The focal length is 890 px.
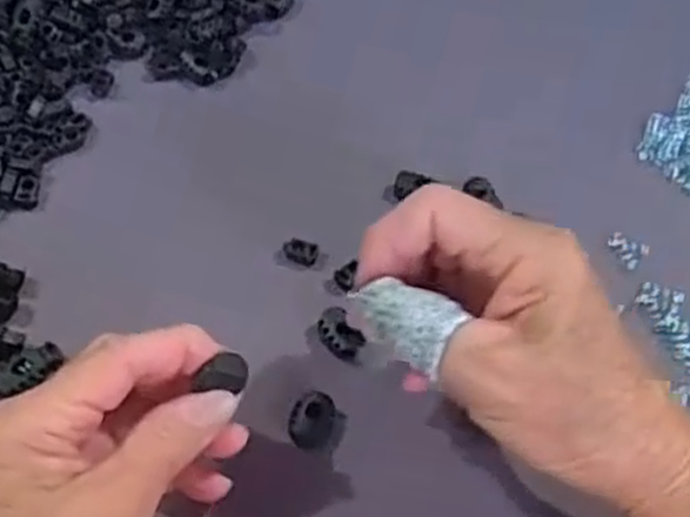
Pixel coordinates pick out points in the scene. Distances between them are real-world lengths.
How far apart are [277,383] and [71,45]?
226 mm

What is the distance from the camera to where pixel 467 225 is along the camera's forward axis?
301 mm

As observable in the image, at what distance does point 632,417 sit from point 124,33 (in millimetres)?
334

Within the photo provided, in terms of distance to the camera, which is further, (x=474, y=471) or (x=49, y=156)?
(x=49, y=156)

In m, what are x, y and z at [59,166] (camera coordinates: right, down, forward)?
(-0.138, -0.044, 0.428)

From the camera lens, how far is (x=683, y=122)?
48.0cm

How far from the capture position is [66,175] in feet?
1.40

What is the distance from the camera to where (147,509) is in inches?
11.20

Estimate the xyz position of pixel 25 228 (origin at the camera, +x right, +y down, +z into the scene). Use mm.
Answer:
(-147, -14, 410)

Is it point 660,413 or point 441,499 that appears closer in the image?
point 660,413

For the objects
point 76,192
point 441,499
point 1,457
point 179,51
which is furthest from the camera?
point 179,51

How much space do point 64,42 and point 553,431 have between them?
1.084ft

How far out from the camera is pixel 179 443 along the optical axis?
0.30 m

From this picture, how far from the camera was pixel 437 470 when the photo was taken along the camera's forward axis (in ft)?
1.18

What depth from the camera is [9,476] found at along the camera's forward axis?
0.27m

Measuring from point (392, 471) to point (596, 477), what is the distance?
9.9 centimetres

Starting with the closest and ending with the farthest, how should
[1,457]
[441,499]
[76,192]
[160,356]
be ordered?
[1,457] < [160,356] < [441,499] < [76,192]

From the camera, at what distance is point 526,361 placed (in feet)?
0.92

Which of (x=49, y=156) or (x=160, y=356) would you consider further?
(x=49, y=156)

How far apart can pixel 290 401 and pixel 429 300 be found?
3.65 inches

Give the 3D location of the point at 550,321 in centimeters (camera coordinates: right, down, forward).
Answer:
(6.6, 2.0, 28.4)

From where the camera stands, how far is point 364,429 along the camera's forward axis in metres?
0.36

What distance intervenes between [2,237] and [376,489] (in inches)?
7.99
